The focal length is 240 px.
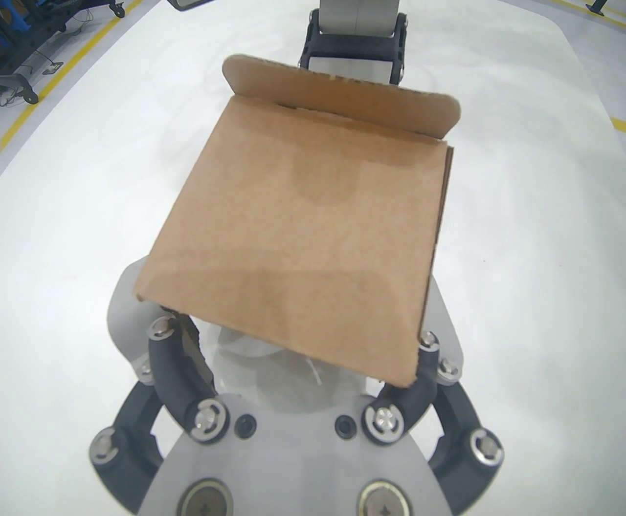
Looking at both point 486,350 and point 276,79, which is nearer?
point 276,79

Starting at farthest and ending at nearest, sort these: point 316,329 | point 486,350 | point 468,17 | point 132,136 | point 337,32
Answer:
point 468,17 → point 132,136 → point 486,350 → point 337,32 → point 316,329

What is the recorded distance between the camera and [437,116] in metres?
0.074

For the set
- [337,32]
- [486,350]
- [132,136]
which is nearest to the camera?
[337,32]

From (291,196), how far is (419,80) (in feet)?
0.837

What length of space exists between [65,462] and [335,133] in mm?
214

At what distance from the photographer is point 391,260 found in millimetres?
69

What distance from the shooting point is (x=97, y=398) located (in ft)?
0.411

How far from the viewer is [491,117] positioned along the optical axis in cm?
21.0

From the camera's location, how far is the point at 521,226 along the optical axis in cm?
16.8

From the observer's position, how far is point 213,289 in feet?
0.223

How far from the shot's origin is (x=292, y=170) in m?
0.079

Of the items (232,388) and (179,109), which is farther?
(179,109)

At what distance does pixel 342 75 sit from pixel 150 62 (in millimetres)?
252

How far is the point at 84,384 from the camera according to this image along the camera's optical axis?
0.128 meters

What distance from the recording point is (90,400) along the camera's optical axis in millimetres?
125

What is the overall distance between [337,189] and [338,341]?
0.048 meters

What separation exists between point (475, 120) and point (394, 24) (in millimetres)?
158

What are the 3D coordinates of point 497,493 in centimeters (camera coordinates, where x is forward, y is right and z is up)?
(10.9, 10.6, -12.4)

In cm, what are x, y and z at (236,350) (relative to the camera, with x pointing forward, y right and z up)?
(13.7, -3.7, -5.2)

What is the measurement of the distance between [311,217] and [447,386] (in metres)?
0.074

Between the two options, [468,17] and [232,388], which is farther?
[468,17]

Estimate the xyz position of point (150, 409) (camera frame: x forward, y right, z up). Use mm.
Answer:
(75, -50, -49)
